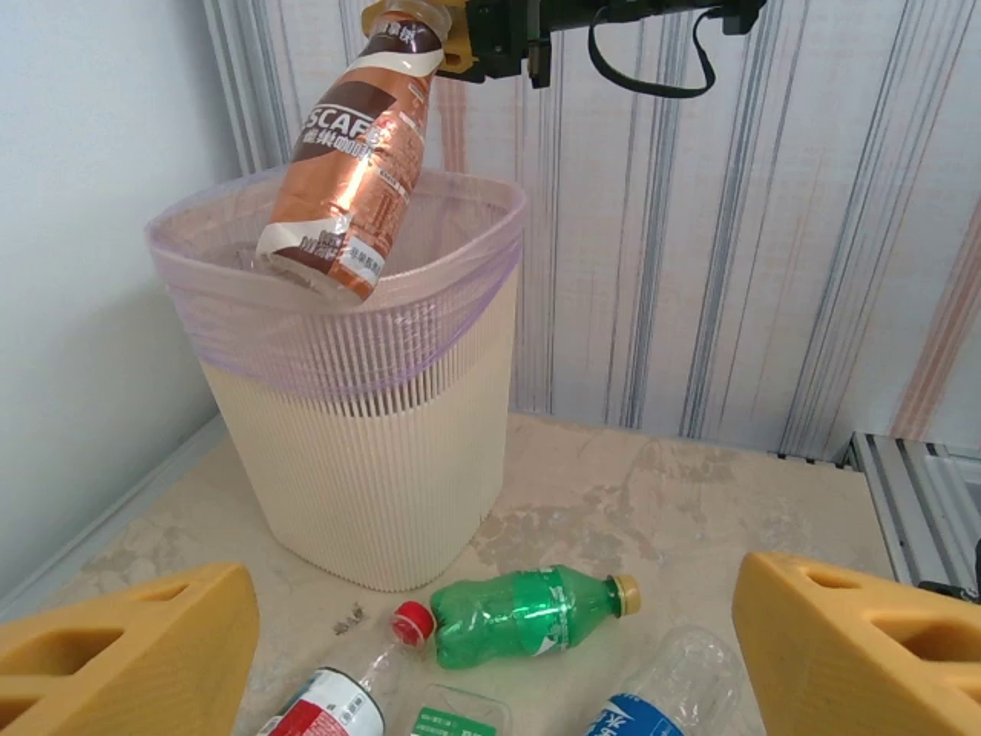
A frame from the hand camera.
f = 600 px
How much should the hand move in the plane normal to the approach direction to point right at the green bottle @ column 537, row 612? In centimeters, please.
Right: 4 cm, down: 28 cm.
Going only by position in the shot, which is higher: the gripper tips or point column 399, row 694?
The gripper tips.
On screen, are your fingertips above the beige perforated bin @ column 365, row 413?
Nope.
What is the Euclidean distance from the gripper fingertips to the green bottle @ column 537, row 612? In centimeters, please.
37 cm.
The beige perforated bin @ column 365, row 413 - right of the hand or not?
Nope.
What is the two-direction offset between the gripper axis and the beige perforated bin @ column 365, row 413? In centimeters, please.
Left: 8 cm, down: 13 cm.
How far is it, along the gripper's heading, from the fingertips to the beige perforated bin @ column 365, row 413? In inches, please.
11 in.
